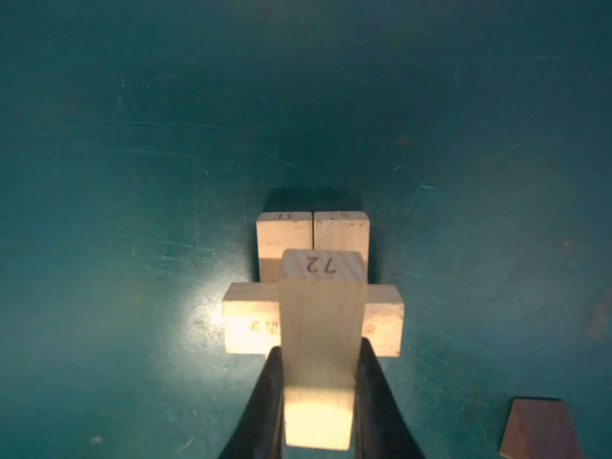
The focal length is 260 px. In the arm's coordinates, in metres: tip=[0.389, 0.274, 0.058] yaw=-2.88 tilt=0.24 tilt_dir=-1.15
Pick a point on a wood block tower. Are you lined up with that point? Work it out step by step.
Wood block tower: at (250, 326)
Spot straight below the gripper: (302, 358)
Gap right in the image ≈ -0.022 m
Gap up in the image ≈ 0.002 m
Image right, in the arm's axes = (cos(yaw), sin(yaw)) = (cos(-2.88), sin(-2.88)) = (-0.966, -0.259)
Image up, in the arm's axes = (-sin(yaw), cos(yaw)) = (0.259, -0.966)
Move = gap right · image right + gap up · image up = -0.022 · (-0.966, -0.259) + 0.002 · (0.259, -0.966) = (0.022, 0.004) m
New position = tip + move = (0.389, 0.274) + (0.022, 0.004) = (0.411, 0.278) m
Distance to move = √(0.022² + 0.004²) = 0.022 m
Lined up (within 0.02 m)? 0.022 ≥ 0.02, so no
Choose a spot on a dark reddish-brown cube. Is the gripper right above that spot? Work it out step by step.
Dark reddish-brown cube: at (536, 428)
Spot straight below the gripper: (302, 358)
Gap right in the image ≈ 0.128 m
Gap up in the image ≈ -0.071 m
Image right, in the arm's axes = (cos(yaw), sin(yaw)) = (cos(-2.88), sin(-2.88)) = (-0.966, -0.259)
Image up, in the arm's axes = (-sin(yaw), cos(yaw)) = (0.259, -0.966)
Move = gap right · image right + gap up · image up = 0.128 · (-0.966, -0.259) + (-0.071) · (0.259, -0.966) = (-0.142, 0.035) m
New position = tip + move = (0.389, 0.274) + (-0.142, 0.035) = (0.247, 0.309) m
Distance to move = √((-0.142)² + 0.035²) = 0.146 m
Lined up (within 0.02 m)? 0.146 ≥ 0.02, so no
